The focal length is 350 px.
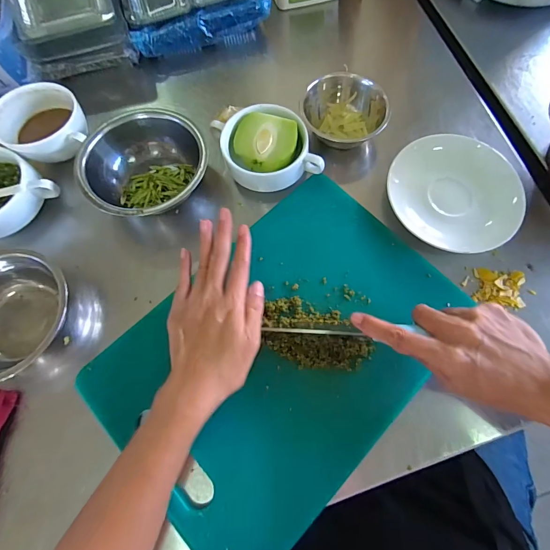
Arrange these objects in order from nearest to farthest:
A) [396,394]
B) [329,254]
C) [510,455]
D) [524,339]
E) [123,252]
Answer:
[524,339] < [396,394] < [329,254] < [123,252] < [510,455]

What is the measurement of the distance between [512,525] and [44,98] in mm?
784

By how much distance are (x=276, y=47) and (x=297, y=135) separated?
0.972 ft

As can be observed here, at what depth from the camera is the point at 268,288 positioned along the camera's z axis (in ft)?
1.27

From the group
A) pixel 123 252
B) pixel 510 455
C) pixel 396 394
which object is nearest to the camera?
pixel 396 394

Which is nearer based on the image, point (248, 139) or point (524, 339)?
point (524, 339)

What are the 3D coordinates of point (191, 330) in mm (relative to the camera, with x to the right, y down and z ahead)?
(-73, 49, 332)

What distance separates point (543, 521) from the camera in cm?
110.8

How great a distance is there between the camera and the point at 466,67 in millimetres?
465

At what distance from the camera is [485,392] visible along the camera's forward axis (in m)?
0.27

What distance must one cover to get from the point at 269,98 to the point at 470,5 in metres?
0.37

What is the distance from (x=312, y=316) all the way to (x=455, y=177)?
0.24 metres

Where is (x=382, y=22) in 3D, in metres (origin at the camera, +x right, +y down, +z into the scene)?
(0.233, -0.542, 0.684)

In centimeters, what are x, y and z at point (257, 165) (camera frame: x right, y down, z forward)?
(-1.8, -13.0, 40.4)

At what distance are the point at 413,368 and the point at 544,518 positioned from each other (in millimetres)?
1260

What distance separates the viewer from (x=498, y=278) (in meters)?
0.37

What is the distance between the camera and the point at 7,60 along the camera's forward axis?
0.47 m

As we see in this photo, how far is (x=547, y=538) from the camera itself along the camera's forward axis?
1.10m

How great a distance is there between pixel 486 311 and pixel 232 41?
0.54 m

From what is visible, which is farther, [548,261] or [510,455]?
[510,455]

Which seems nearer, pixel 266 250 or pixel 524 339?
pixel 524 339

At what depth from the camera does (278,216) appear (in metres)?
0.41

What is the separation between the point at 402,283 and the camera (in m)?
0.38
